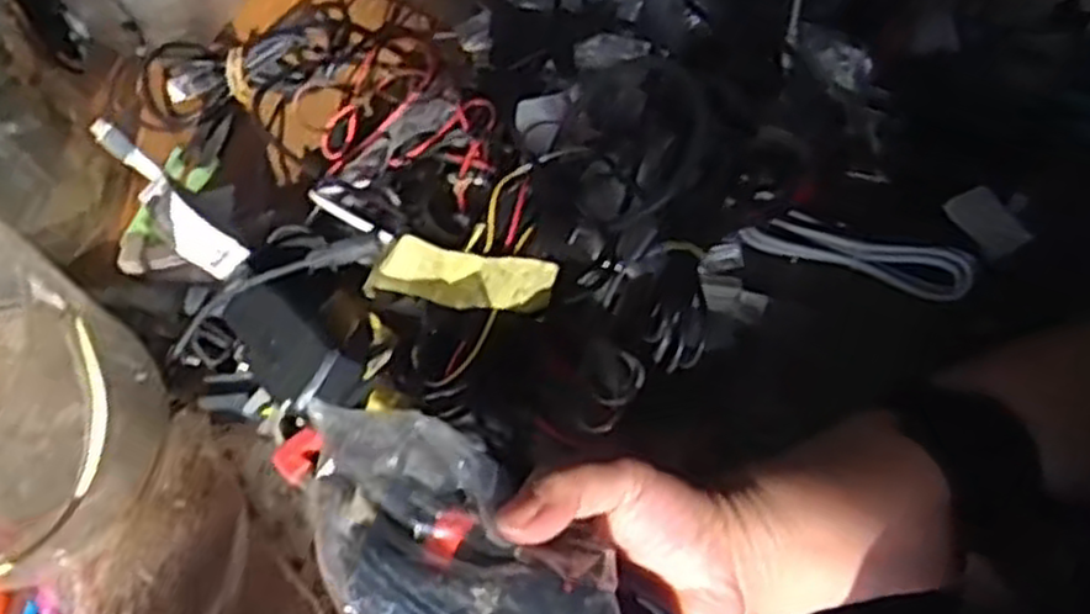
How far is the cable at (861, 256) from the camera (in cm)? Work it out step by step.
Edges: (742, 229), (974, 283)
Actual size ≈ 11.1 cm
Size in the image = √((974 - 742)² + (283 - 229)²) = 238 px
Focal length ≈ 920 px
Depth = focal length · actual size / size in the image = 920 · 11.1 / 238 = 42.9 cm
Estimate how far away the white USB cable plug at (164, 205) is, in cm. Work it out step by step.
Edges: (89, 129), (238, 268)
Actual size ≈ 9.3 cm
Size in the image = √((238 - 89)² + (268 - 129)²) = 204 px
Depth = focal length · actual size / size in the image = 920 · 9.3 / 204 = 41.9 cm
